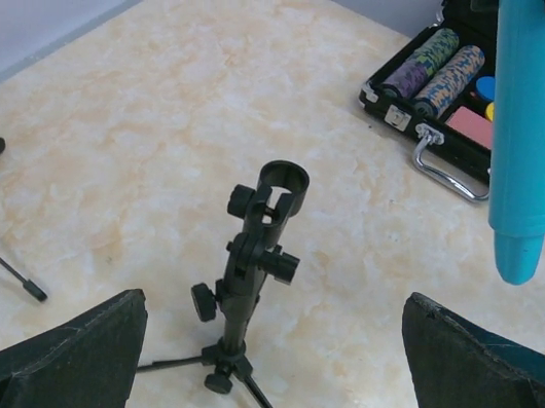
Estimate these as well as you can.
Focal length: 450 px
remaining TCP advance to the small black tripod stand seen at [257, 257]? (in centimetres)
Around 5.6 centimetres forward.
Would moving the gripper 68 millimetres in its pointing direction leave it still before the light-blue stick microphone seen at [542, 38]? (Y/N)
Y
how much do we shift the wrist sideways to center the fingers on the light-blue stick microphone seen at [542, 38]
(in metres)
Approximately 0.110 metres right.
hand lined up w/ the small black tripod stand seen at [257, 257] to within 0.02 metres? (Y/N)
N
